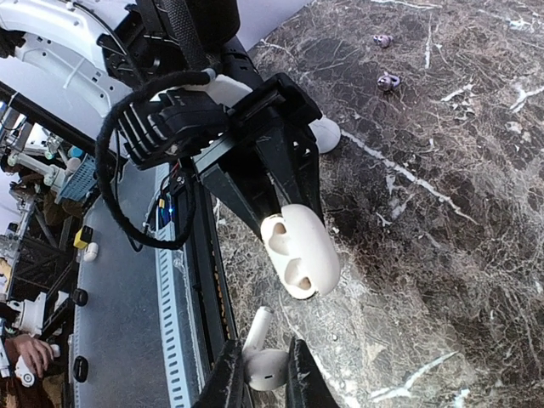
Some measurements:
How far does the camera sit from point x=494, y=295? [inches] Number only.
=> 6.0
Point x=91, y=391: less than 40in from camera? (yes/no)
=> Yes
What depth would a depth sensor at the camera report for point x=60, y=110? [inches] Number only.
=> 22.3
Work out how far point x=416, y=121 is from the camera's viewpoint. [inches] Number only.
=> 9.9
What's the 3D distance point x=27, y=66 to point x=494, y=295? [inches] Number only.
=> 33.2
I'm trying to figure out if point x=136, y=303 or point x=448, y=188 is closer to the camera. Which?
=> point x=448, y=188
